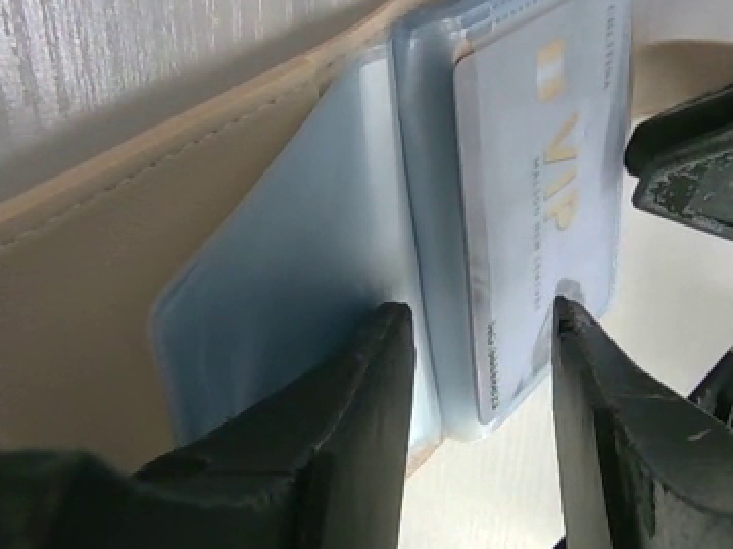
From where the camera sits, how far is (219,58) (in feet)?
0.353

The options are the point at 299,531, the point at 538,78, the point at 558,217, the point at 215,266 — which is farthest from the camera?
the point at 558,217

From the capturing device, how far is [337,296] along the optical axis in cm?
13.7

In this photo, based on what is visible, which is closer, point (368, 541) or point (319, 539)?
point (319, 539)

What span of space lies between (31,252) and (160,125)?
2.2 cm

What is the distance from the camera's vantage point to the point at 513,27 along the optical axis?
14.0cm

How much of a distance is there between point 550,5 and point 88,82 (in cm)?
8.8

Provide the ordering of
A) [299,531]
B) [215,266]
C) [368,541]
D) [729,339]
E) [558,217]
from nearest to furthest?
[299,531], [368,541], [215,266], [558,217], [729,339]

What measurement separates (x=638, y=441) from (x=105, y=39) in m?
0.075

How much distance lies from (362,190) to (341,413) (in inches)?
1.93

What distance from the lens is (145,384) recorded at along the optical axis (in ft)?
0.387

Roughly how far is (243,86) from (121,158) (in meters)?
0.020

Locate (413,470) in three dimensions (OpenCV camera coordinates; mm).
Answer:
(11, 44, 182)

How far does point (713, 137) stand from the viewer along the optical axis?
0.529ft

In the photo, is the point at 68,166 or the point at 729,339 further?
the point at 729,339

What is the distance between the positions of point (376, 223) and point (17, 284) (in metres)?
0.059

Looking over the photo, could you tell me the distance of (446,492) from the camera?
8.02 inches

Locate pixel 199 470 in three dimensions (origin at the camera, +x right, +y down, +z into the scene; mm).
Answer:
(-15, 18, 77)

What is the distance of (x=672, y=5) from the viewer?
20.5 centimetres

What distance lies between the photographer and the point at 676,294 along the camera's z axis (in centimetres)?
29.3

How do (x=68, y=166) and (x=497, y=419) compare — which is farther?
(x=497, y=419)

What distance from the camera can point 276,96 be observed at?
11.6cm

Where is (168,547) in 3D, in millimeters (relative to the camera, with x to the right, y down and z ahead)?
(-10, 14, 45)
